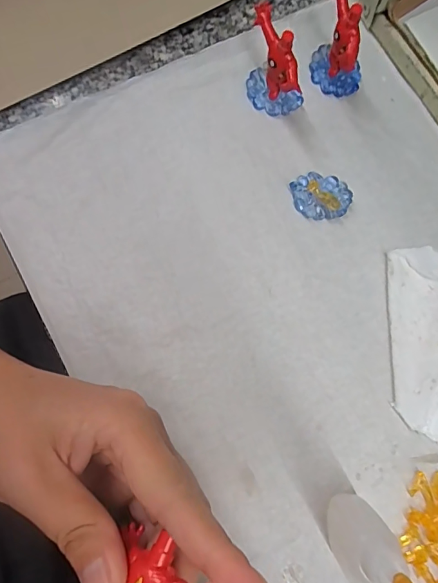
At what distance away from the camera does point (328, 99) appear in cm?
27.5

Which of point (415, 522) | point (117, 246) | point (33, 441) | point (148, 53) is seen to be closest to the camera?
point (33, 441)

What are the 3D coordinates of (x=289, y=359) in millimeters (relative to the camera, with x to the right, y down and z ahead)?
(41, 40, 232)

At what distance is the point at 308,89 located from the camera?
0.277 metres

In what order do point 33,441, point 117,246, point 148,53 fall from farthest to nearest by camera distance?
point 148,53 > point 117,246 > point 33,441

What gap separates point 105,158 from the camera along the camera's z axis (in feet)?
0.874

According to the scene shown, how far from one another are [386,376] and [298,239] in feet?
0.316

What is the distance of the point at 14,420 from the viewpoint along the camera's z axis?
14.5cm

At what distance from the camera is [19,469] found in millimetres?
137

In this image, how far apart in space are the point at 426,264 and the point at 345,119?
108 millimetres

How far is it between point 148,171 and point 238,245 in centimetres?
7.5

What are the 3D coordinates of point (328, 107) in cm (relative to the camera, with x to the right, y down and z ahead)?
(7.3, -12.0, 27.5)

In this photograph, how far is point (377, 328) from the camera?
0.236 m

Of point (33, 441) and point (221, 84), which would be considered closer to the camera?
point (33, 441)

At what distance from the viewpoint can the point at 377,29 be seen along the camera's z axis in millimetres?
282

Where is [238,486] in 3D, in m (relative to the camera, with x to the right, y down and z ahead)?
(0.011, 0.106, 0.215)

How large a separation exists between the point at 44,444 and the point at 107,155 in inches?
7.40

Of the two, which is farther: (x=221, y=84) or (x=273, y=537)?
(x=221, y=84)

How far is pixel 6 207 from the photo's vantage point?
258mm

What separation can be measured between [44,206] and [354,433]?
0.229 meters

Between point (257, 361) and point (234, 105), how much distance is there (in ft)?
0.547

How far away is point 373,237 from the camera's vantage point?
251mm

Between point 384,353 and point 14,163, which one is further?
point 14,163
